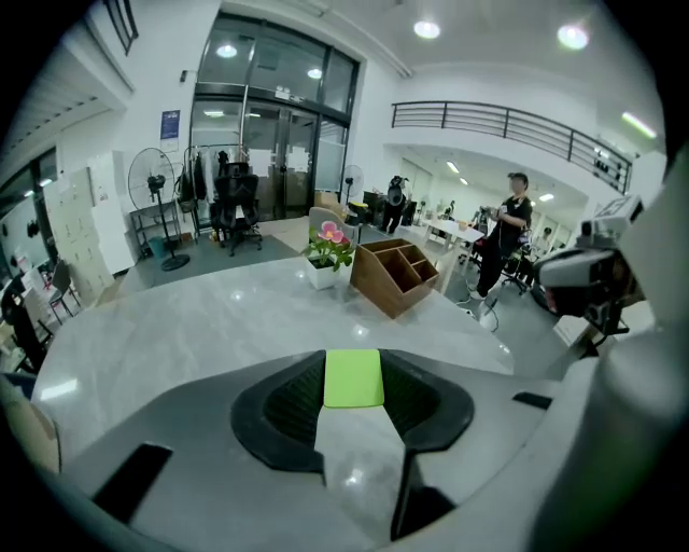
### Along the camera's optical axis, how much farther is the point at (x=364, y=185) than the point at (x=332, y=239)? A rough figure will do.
Around 4.0 meters deeper.

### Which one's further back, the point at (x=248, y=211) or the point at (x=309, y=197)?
My answer is the point at (x=309, y=197).

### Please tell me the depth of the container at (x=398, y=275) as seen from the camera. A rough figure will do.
Looks like 0.4 meters.

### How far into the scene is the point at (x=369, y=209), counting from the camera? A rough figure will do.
Depth: 4.2 meters.

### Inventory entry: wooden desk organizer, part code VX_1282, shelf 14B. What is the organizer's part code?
VX_1282

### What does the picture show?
A gripper holds a light green block above a glossy table with a potted flower and a wooden organizer, in a large office-like room with a person standing in the background.

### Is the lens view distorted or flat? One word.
Distorted

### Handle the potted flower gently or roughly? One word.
Gently

